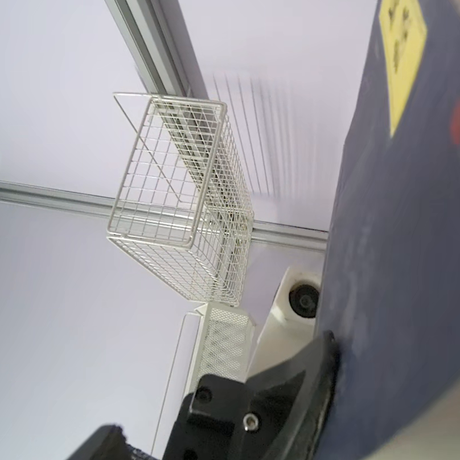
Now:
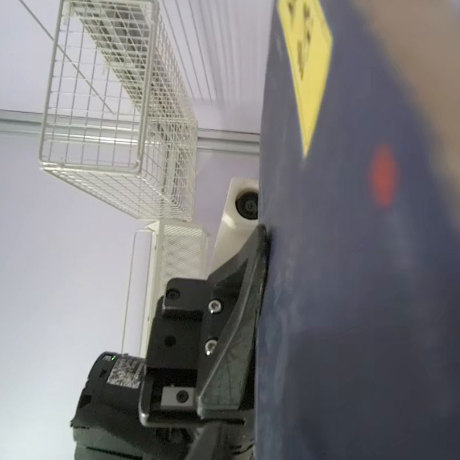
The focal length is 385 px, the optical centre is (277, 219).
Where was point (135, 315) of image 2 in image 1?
[173, 401]
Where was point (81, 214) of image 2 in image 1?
[138, 293]
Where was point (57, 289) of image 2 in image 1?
[104, 364]
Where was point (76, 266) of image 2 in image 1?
[125, 343]
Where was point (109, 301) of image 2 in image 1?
[151, 383]
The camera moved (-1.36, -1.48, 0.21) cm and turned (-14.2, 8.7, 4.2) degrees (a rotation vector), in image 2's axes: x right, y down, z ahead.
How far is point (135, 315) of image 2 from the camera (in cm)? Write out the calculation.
In image 1: (173, 401)
Lens distortion: small, but non-square pixels can throw off triangulation
Depth by eye ≈ 67.2 cm
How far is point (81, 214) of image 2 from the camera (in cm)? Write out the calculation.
In image 1: (138, 293)
Lens distortion: small, but non-square pixels can throw off triangulation
Depth by eye ≈ 68.9 cm
